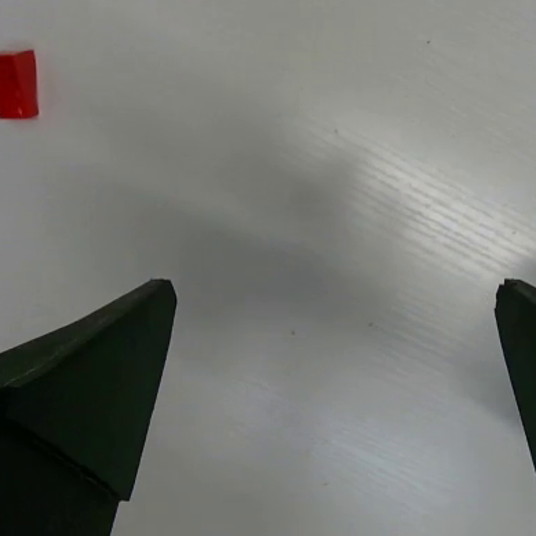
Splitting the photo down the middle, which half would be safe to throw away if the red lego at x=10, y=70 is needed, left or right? right
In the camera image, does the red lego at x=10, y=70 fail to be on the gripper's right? yes
